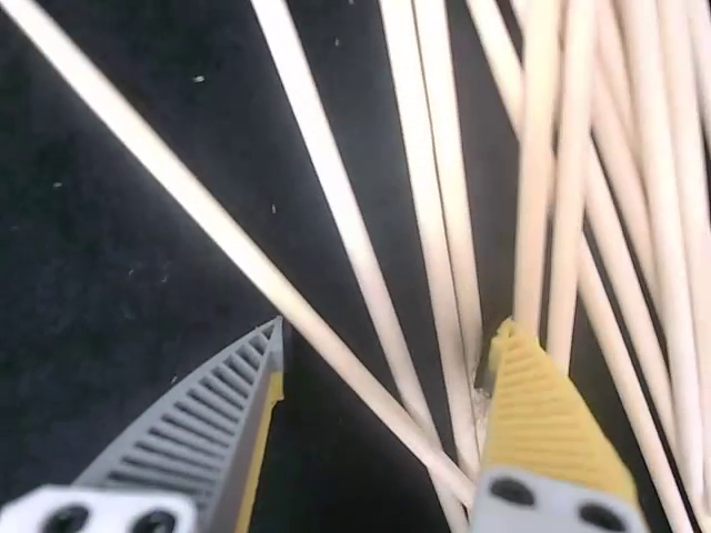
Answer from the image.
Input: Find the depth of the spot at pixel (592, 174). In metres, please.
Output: 0.125 metres
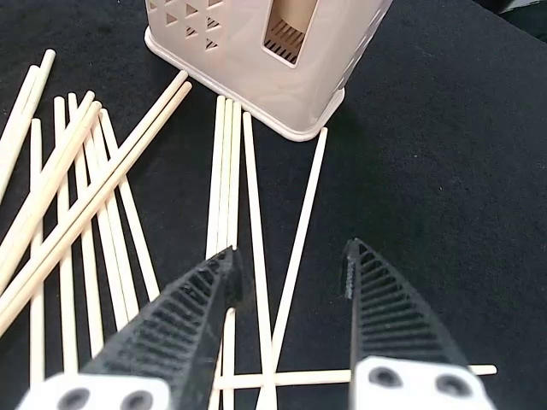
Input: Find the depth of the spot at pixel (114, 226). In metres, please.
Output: 0.209 metres
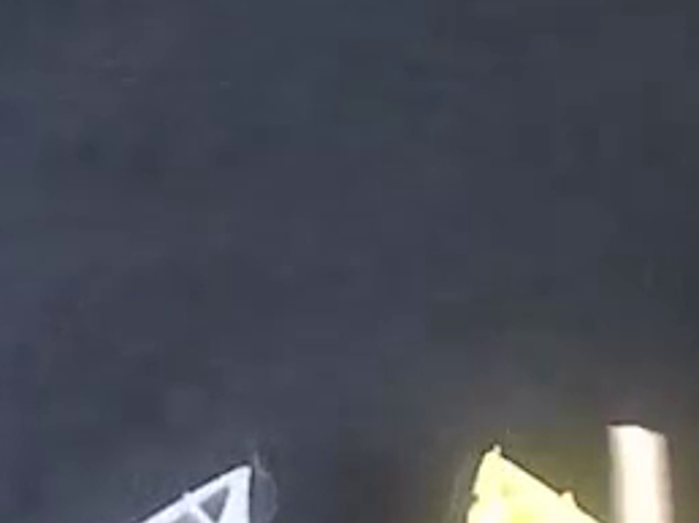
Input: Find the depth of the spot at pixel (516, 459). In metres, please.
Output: 0.160 metres
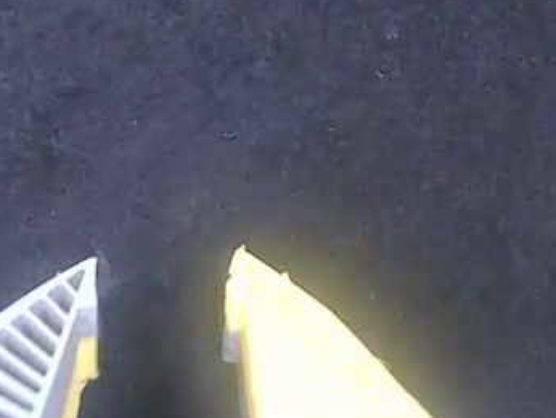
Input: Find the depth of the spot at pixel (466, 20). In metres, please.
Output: 0.186 metres
